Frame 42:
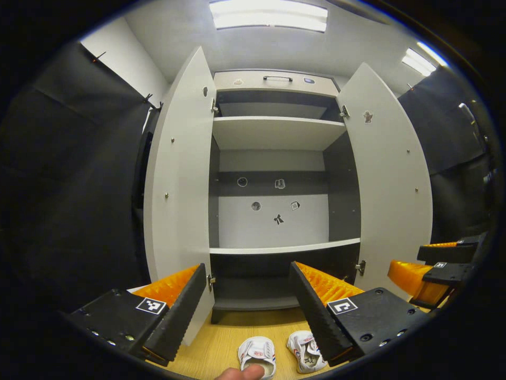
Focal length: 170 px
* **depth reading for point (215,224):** 62 cm
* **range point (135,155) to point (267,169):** 79 cm
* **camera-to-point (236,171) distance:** 73 cm
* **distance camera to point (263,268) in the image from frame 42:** 62 cm
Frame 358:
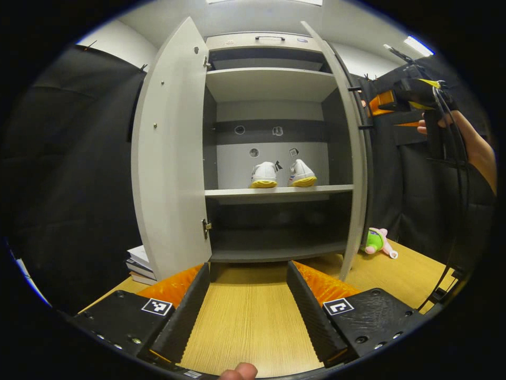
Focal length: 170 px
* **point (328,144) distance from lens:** 66 cm
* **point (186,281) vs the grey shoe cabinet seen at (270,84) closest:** point (186,281)
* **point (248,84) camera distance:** 51 cm
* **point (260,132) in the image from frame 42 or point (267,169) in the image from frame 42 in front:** point (260,132) in the image from frame 42
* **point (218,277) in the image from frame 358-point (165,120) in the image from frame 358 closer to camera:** point (165,120) in the image from frame 358
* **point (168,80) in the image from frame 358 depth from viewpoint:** 21 cm
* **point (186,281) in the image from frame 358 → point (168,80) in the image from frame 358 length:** 34 cm
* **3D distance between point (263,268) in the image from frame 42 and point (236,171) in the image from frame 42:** 48 cm
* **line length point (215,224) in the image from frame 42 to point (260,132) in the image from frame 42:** 42 cm
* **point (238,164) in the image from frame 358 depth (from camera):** 71 cm
